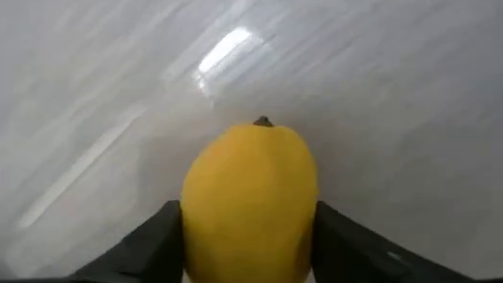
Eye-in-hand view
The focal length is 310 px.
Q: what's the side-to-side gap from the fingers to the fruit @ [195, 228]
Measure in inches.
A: 0.6 in left or so.
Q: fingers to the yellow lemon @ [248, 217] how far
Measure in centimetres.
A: Approximately 2.3 cm.
